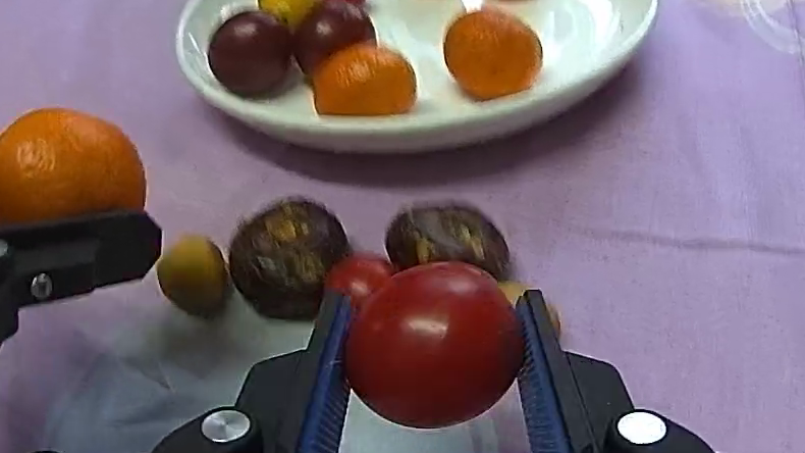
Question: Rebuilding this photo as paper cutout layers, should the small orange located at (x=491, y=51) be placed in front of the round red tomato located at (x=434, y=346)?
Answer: no

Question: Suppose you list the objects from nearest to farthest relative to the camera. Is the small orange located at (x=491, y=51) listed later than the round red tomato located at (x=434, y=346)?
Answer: yes

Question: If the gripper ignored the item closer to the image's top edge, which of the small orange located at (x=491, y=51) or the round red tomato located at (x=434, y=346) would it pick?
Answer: the round red tomato

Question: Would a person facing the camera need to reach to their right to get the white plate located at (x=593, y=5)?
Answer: no

